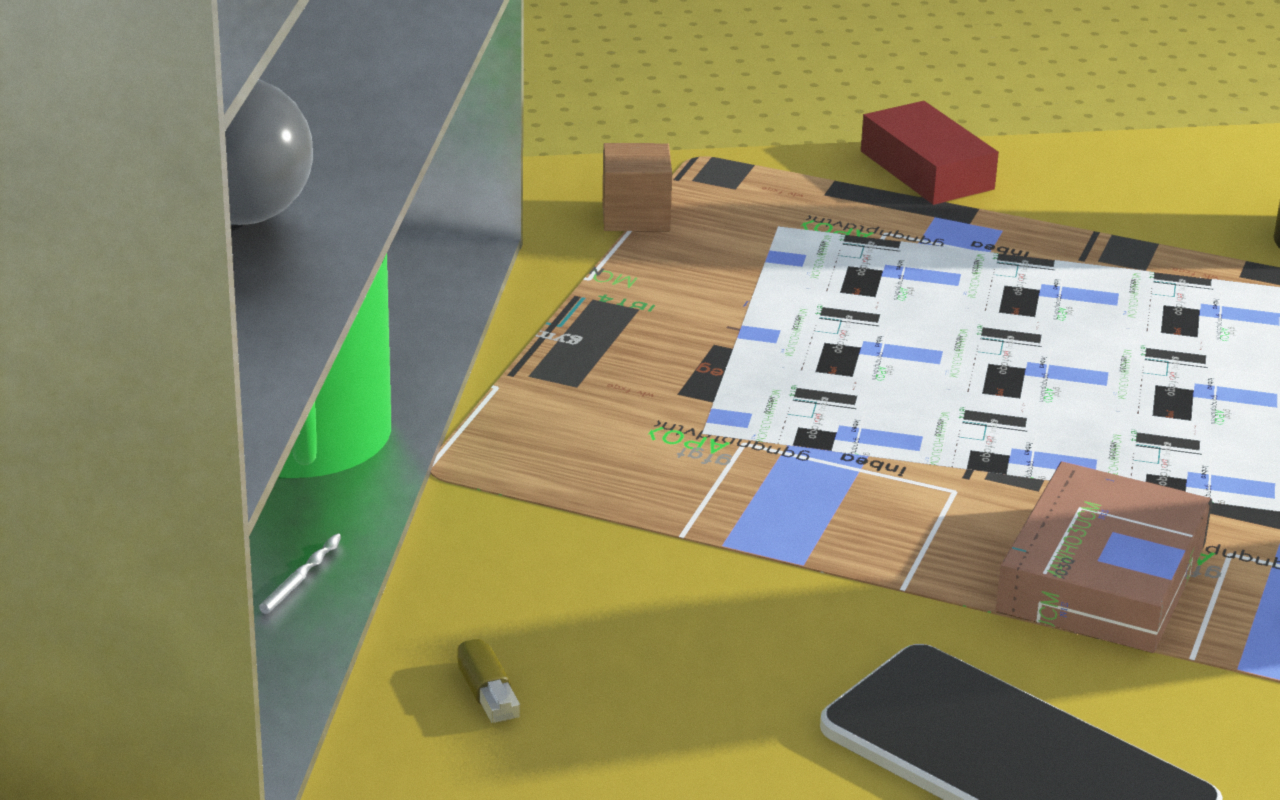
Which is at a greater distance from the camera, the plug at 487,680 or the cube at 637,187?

The cube

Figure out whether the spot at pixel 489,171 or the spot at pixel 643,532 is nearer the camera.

The spot at pixel 643,532

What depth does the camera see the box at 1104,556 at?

1.14 m

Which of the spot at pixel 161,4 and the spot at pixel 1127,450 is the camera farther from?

The spot at pixel 1127,450

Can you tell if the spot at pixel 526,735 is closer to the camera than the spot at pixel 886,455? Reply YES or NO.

YES

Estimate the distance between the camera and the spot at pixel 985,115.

3.32 m

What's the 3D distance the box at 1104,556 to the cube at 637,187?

0.38 m

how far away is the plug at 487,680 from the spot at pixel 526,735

0.03 m

